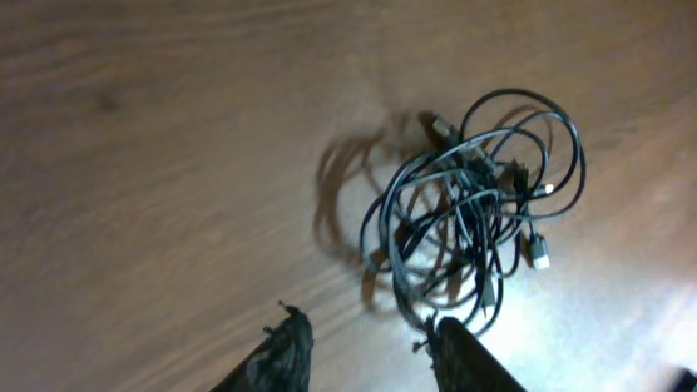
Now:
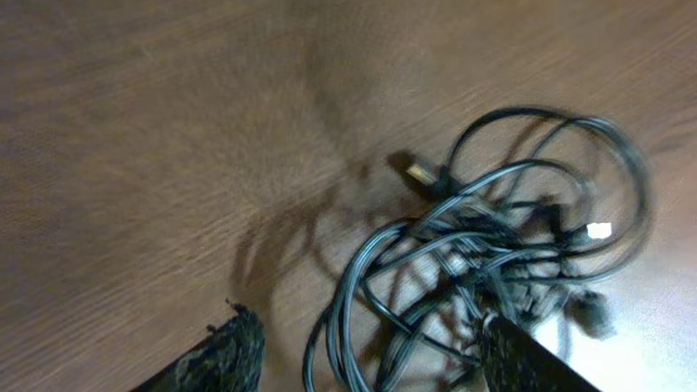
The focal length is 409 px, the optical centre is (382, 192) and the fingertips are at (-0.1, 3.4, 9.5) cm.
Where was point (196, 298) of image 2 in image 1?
[294, 183]
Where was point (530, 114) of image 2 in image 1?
[519, 97]
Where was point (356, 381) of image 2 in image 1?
[393, 250]
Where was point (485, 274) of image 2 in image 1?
[472, 199]
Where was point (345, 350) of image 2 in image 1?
[389, 227]
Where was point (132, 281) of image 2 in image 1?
[258, 163]
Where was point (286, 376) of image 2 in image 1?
[341, 245]
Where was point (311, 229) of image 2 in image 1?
[367, 154]
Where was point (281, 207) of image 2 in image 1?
[350, 135]
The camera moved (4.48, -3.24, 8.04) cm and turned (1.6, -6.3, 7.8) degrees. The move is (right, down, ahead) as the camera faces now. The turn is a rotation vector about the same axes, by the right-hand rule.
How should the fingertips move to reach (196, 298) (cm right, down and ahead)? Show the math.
Match in image 1: (294, 183)
Lens distortion: small
With the camera's turn undone = (294, 183) rotated by (-1.6, 6.3, -7.8) degrees = (340, 203)
Disparity in x = 340 - 196 = 144 px
Pixels from centre = 340 - 382 = -42 px
Depth = (focal length * move right - pixels from centre * move ahead) / disparity = (409 * 4.48 - (-42) * 8.04) / 144 = (1832.32 - (-337.68)) / 144 = 2170 / 144 = 15.1 cm
Right of the camera = (x - centre x) * depth / focal length = (196 - 382) * 15.1 / 409 = -6.9 cm
Down from the camera = (y - centre y) * depth / focal length = (298 - 192) * 15.1 / 409 = 3.9 cm
Offset = (right, down, depth) - fingertips = (-6.9, 3.9, 15.1) - (-0.1, 3.4, 9.5) = (-6.8, 0.5, 5.6) cm
Between the fingers? no
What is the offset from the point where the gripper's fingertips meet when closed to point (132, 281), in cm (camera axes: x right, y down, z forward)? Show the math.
Match in image 1: (258, 163)
Lens distortion: small
With the camera's turn undone = (258, 163) rotated by (-1.6, 6.3, -7.8) degrees = (304, 189)
Disparity in x = 304 - 132 = 172 px
Pixels from centre = 304 - 382 = -78 px
Depth = (focal length * move right - pixels from centre * move ahead) / disparity = (409 * 4.48 - (-78) * 8.04) / 172 = (1832.32 - (-627.12)) / 172 = 2459.44 / 172 = 14.3 cm
Right of the camera ~ -8.9 cm
Down from the camera ~ 3.2 cm
Offset = (right, down, depth) - fingertips = (-8.9, 3.2, 14.3) - (-0.1, 3.4, 9.5) = (-8.8, -0.2, 4.8) cm
Between the fingers? no
